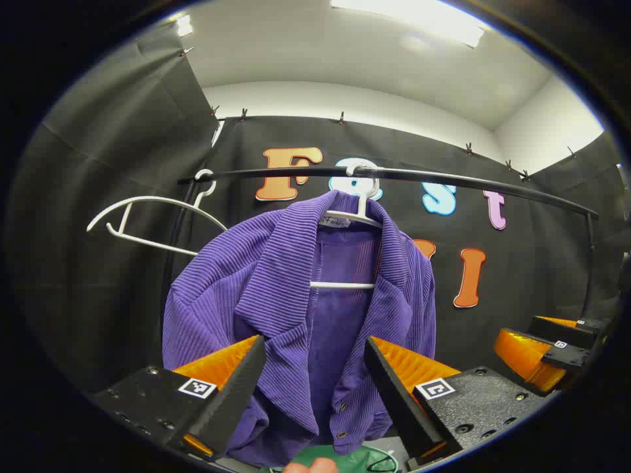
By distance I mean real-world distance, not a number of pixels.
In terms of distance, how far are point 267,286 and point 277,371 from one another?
3.69 inches

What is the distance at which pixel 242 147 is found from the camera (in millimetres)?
928

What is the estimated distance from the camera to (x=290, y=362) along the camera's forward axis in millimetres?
158

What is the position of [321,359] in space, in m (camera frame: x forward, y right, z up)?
(0.220, 0.006, -0.172)

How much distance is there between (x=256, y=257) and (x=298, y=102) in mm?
2006

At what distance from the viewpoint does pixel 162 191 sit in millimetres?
640

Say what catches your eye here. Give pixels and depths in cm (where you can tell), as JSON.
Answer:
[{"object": "black rail", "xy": [457, 180], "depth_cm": 23.6}, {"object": "jacket", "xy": [293, 309], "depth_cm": 17.8}, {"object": "white hanger", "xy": [352, 217]}]

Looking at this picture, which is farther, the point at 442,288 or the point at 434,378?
the point at 442,288

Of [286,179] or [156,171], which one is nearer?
[156,171]

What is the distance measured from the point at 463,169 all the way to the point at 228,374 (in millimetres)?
1164

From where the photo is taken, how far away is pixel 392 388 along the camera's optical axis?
7.3 cm

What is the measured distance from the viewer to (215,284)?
156mm

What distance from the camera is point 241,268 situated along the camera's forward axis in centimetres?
18.2

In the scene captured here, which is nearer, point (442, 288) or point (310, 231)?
point (310, 231)

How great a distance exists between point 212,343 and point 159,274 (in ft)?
2.369

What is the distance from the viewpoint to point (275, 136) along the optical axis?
0.926 m

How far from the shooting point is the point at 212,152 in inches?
36.86

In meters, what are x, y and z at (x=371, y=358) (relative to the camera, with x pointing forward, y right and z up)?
(0.119, 0.039, -0.095)
